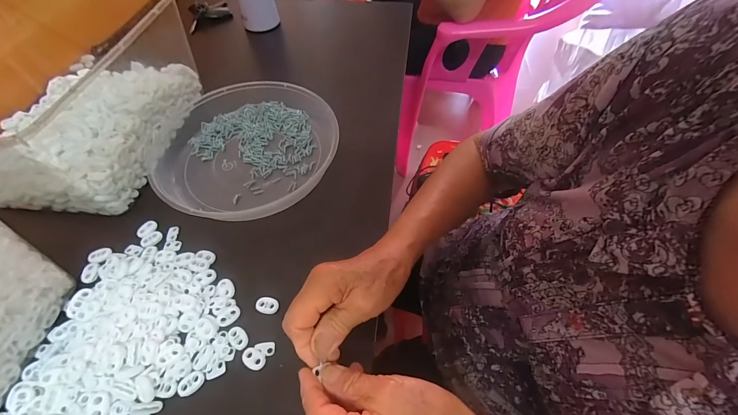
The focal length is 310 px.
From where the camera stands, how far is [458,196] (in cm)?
32.9

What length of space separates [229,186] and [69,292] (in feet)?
0.63

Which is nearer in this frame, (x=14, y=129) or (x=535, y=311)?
(x=535, y=311)

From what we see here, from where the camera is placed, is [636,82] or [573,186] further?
[573,186]

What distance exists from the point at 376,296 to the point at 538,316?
0.455ft

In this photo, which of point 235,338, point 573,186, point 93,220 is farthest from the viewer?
point 93,220

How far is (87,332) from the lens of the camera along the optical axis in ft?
0.95

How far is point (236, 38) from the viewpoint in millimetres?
671

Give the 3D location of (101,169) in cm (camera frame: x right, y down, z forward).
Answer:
(-29.6, -4.2, 34.6)

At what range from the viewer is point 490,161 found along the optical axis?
33.5cm

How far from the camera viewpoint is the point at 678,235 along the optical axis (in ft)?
0.54

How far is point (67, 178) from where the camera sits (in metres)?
0.34

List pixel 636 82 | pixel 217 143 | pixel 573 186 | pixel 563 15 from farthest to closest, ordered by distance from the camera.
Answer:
pixel 563 15
pixel 217 143
pixel 573 186
pixel 636 82

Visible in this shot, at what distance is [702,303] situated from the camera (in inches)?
6.19

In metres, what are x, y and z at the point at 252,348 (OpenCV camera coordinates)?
(-0.109, 0.131, 0.291)

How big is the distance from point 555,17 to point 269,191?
0.91 metres

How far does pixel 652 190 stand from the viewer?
187mm

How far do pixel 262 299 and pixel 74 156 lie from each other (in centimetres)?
27.4

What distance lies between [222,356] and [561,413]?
0.946 ft

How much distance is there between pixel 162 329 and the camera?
11.47 inches

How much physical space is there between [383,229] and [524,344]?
190 millimetres

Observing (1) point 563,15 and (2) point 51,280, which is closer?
(2) point 51,280

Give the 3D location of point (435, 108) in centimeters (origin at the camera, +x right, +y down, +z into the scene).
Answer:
(39.1, -57.7, 183.1)
